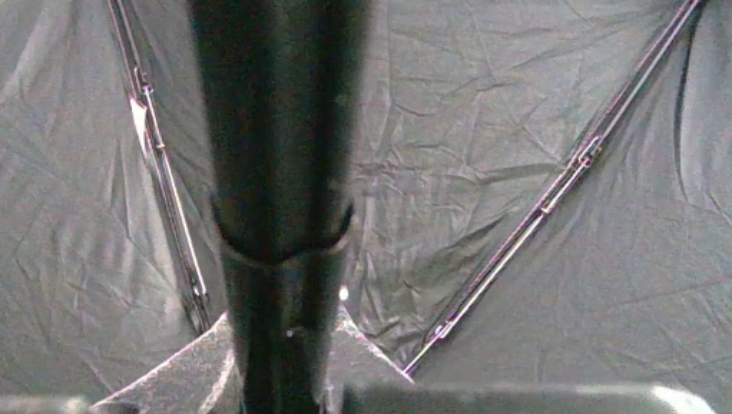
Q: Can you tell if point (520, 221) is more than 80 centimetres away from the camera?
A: No.
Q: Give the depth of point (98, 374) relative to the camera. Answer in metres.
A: 0.285 metres.
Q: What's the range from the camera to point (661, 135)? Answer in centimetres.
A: 35.7 centimetres.
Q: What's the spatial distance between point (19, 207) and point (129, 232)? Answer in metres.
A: 0.061 metres.
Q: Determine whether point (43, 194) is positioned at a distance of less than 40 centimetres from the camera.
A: Yes.
